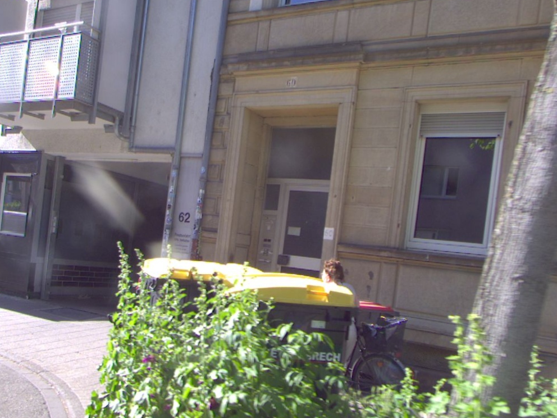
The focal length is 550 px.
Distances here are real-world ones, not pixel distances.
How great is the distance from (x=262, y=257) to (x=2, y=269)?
222 inches

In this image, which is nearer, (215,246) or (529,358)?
(529,358)

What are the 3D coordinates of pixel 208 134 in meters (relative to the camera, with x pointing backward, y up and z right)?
(-8.58, 1.09, -1.08)

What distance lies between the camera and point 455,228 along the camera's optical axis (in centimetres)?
1270

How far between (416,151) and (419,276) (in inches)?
60.4

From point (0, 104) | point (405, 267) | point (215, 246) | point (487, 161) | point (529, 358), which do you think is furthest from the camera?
point (487, 161)

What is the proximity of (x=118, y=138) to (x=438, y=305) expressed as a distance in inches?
234

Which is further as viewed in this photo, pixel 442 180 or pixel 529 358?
pixel 442 180

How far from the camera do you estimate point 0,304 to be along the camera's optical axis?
9.56 meters

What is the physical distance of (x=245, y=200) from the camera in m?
8.58

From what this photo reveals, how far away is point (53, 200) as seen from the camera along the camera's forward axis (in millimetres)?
10622

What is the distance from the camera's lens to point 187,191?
882 cm

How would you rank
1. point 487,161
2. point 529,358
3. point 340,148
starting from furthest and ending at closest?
point 487,161 > point 340,148 > point 529,358

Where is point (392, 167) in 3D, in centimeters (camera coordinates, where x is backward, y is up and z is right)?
(-734, 50, 144)

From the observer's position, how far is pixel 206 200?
856 centimetres

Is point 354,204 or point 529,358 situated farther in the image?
point 354,204

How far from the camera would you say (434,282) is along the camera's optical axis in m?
6.90

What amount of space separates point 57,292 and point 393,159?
7.27 meters

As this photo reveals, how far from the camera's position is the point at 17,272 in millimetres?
10423

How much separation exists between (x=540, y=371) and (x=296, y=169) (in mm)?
6828

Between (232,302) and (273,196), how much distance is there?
5.50 m

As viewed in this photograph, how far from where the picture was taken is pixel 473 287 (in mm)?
6693

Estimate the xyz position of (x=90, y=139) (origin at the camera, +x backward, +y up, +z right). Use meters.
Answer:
(-9.95, 1.21, -3.43)
